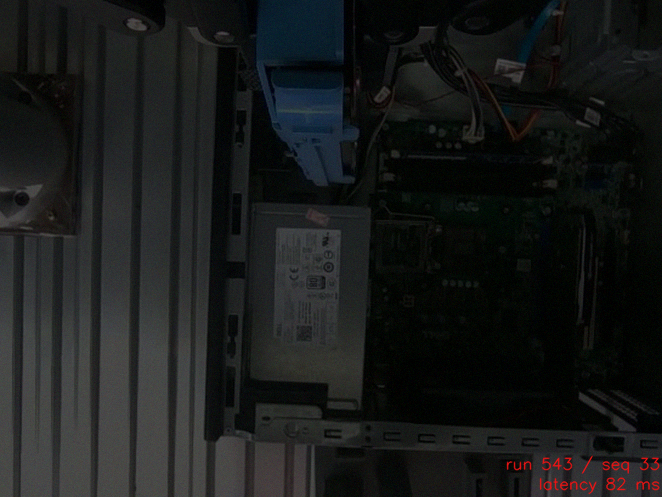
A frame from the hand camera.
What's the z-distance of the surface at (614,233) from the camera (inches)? 17.3
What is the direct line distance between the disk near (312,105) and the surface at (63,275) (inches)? 18.0
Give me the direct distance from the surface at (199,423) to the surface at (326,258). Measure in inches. 10.8
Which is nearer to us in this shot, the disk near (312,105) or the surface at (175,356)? disk near (312,105)
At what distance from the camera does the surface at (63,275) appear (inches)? 19.5
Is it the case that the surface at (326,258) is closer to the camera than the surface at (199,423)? yes
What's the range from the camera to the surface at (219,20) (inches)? 4.3
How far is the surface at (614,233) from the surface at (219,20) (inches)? 17.4
